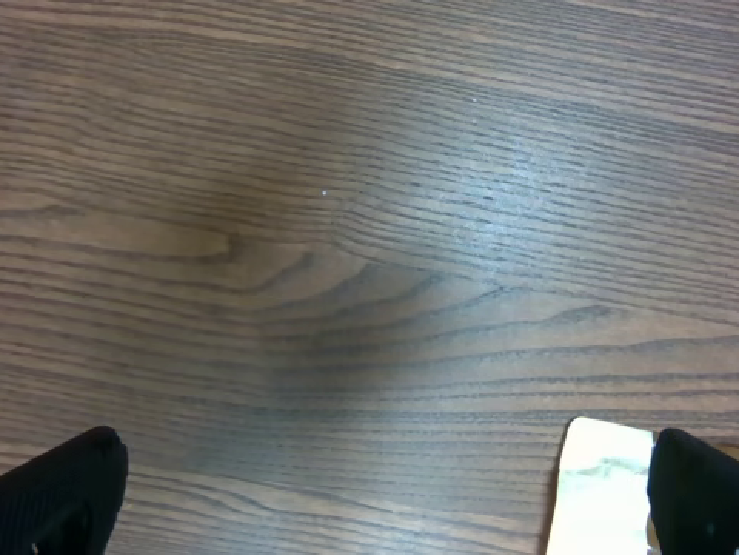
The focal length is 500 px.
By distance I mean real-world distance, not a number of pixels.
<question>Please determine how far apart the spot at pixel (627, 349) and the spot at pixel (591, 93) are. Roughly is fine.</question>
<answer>They're about 12 cm apart.</answer>
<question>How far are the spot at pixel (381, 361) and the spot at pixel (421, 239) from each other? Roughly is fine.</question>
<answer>roughly 6 cm</answer>
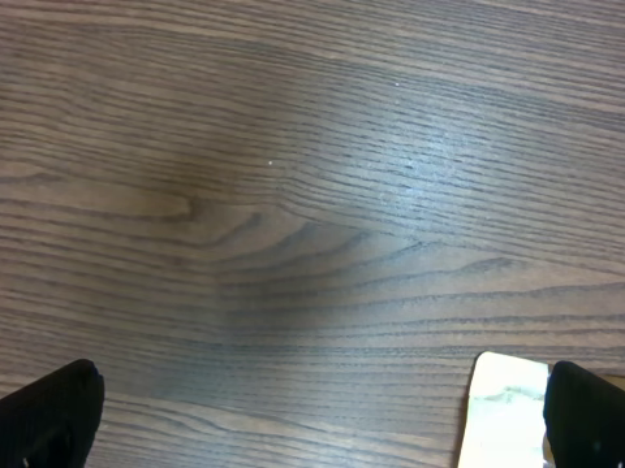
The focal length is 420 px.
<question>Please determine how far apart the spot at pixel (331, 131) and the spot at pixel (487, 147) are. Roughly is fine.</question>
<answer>They're about 9 cm apart.</answer>
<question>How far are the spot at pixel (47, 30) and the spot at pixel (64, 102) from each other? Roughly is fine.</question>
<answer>roughly 4 cm</answer>
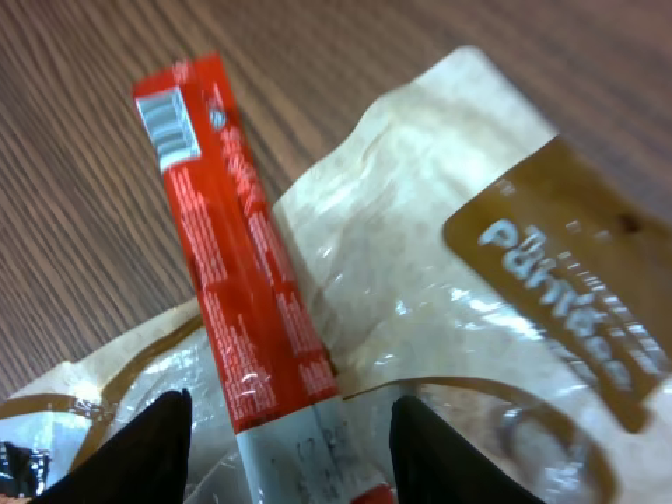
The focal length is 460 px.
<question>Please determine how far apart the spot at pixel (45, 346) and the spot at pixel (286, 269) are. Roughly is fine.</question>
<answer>They're about 9 cm apart.</answer>
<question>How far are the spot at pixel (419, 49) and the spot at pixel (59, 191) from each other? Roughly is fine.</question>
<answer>roughly 13 cm</answer>
